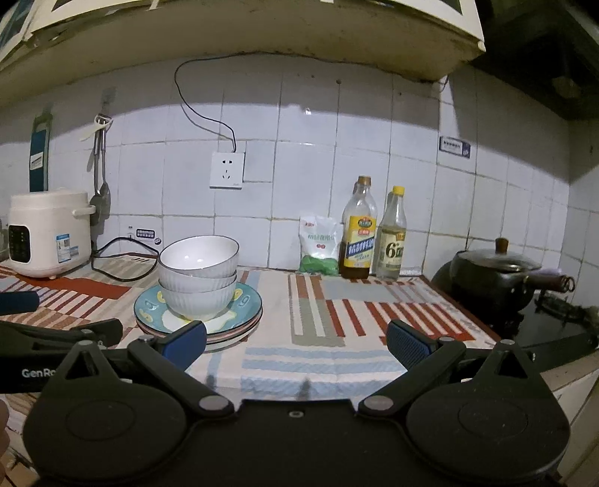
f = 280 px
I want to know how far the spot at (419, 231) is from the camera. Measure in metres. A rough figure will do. 0.74m
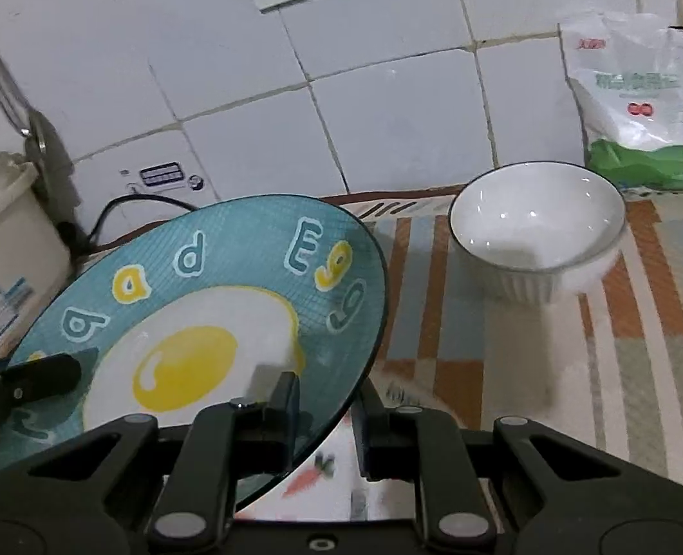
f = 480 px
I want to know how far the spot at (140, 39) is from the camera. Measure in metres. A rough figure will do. 0.40m
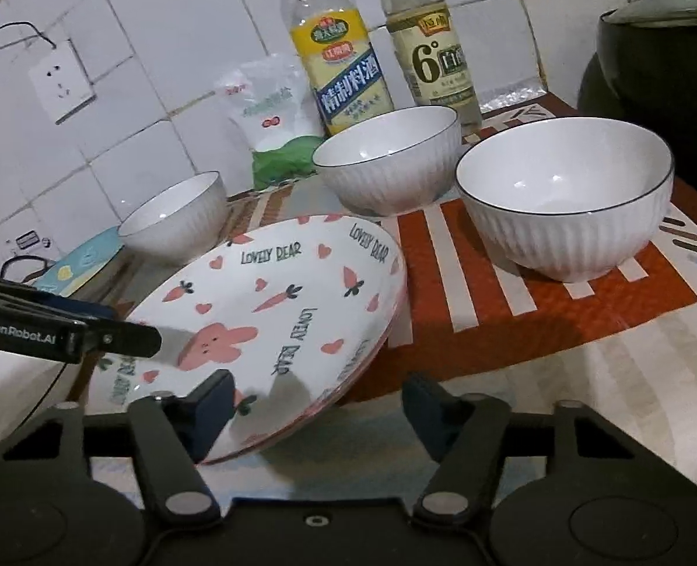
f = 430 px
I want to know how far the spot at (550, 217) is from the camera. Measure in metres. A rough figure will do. 0.16m
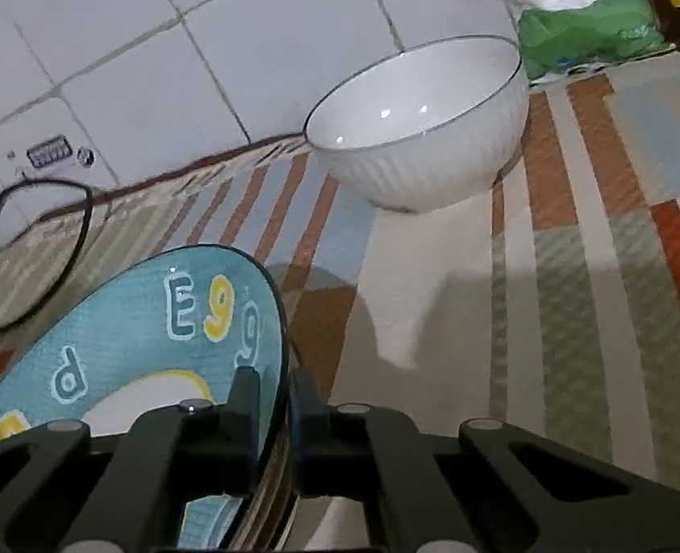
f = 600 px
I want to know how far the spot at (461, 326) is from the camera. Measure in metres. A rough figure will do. 0.24m
